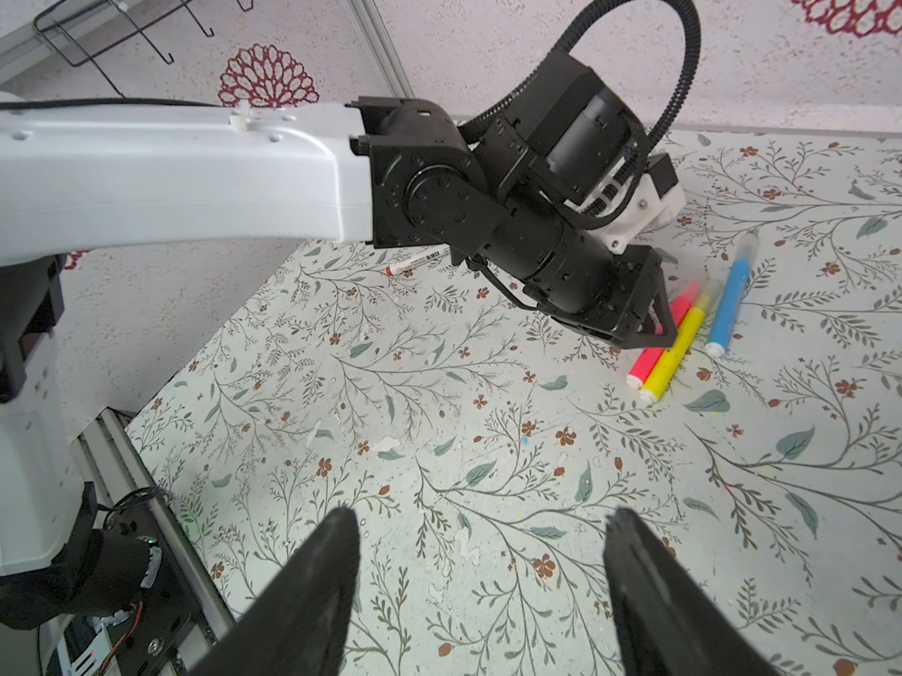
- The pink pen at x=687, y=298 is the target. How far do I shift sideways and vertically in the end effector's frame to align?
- Right 20.4 cm, down 9.9 cm.
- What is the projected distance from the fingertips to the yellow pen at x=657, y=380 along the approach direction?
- Approx. 22.5 cm.
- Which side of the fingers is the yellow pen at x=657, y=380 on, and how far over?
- Right 15.4 cm.
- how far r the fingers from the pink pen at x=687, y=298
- Approx. 37.4 cm.
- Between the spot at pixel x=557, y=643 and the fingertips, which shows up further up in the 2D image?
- The fingertips.
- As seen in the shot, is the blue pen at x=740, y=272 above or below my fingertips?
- Above.
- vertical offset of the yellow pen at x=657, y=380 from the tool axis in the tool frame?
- Down 13.6 cm.
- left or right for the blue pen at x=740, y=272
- Right.
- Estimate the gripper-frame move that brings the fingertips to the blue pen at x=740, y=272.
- Right 24.9 cm, down 7.2 cm, forward 29.6 cm.
